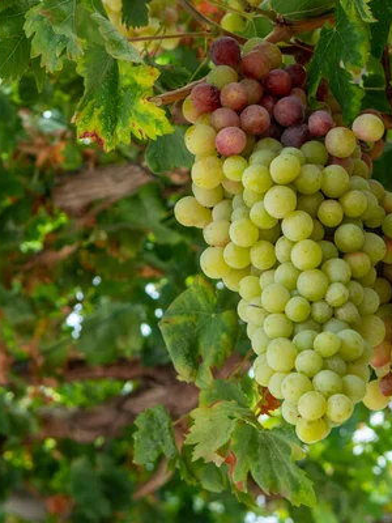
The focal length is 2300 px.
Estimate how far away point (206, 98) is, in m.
1.420
